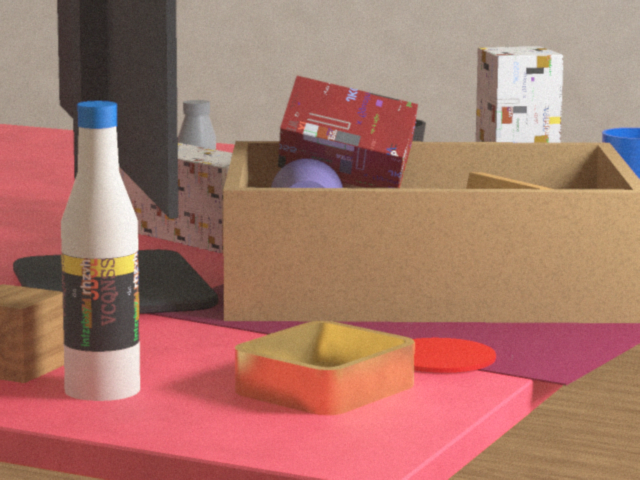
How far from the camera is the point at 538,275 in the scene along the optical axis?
1806mm

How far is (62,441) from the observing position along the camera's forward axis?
58.76 inches

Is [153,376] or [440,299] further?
[440,299]

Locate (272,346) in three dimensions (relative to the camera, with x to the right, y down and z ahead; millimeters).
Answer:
(-39, 87, 1633)

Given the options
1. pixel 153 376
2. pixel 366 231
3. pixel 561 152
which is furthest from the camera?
pixel 561 152

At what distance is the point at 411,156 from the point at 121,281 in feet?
1.772

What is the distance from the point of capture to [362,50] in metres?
5.077

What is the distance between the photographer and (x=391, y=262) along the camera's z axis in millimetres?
1803

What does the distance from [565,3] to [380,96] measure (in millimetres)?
3182

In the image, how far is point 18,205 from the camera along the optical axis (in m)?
2.321

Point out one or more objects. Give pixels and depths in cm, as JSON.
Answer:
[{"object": "coaster", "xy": [451, 355], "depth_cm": 169.3}, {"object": "box", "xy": [348, 132], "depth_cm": 194.8}]

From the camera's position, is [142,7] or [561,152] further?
[561,152]

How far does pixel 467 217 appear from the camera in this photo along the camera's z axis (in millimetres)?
1794

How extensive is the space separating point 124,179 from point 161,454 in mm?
760

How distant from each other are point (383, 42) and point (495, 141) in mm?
3012

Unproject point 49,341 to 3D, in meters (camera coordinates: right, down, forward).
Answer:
(-0.223, 0.084, 1.654)

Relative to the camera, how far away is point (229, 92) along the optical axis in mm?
5087

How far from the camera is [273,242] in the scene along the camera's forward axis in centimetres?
179.9
